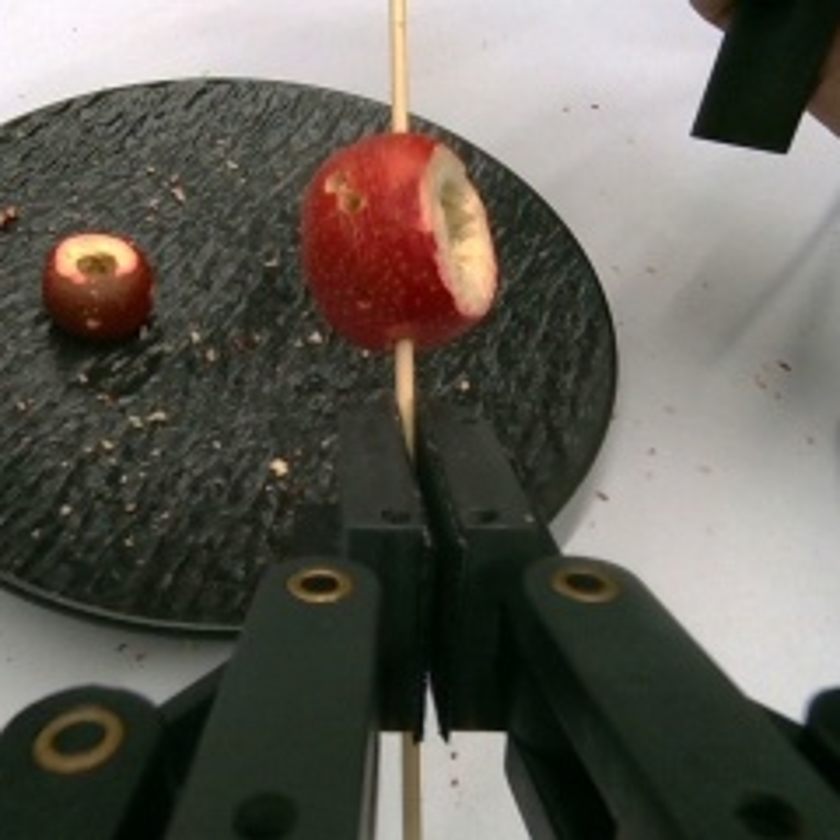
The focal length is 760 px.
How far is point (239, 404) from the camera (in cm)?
20.3
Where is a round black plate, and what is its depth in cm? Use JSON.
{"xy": [78, 463], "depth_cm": 18.1}
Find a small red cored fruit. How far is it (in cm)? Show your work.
Position in the image: (397, 243)
Edge pixels: (399, 134), (399, 337)
Span in the image = 337 − 134 = 203 px
True span ≈ 2.3 cm
Depth = focal length × true span ÷ span in the image = 760 × 2.3 ÷ 203 = 8.6 cm
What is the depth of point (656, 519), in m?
0.204
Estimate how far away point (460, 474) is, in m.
0.083
